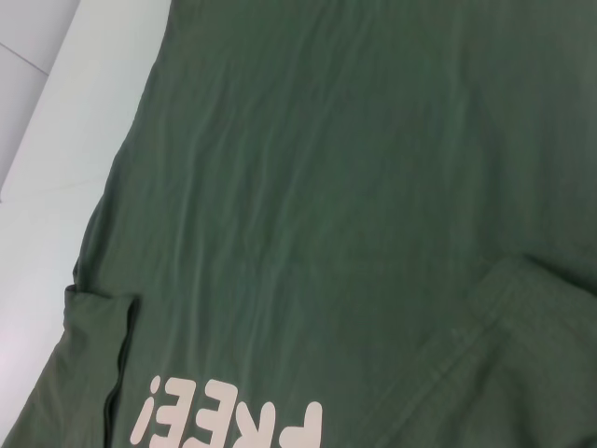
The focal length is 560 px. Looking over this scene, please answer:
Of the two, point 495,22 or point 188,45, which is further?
point 188,45

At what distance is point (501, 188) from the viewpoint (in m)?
0.323

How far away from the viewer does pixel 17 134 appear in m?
0.852

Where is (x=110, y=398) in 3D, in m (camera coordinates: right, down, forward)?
(-0.156, 0.138, 0.458)

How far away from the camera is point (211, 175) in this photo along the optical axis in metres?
0.502

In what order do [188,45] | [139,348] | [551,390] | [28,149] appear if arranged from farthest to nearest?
[28,149]
[188,45]
[139,348]
[551,390]

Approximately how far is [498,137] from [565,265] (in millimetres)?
92

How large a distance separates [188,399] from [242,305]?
0.075 m

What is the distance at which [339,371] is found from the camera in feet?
1.108

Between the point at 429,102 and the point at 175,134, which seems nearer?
the point at 429,102

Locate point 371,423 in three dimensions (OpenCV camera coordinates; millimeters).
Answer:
(37, 108, 312)

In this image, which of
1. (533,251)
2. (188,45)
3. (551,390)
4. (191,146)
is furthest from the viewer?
(188,45)

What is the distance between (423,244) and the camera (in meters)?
0.339

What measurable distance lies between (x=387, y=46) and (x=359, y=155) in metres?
0.095

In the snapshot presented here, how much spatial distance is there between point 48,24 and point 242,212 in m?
0.644

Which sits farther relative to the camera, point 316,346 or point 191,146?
point 191,146

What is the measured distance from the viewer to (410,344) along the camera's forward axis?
31.7cm

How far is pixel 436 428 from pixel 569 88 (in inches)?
7.98

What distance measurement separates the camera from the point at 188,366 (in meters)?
0.418

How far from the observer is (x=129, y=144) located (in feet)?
2.031

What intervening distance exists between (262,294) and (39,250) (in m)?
0.371

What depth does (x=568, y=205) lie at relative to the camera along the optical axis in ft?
0.968

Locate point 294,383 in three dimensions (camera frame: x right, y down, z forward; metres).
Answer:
(-0.006, 0.098, 0.355)
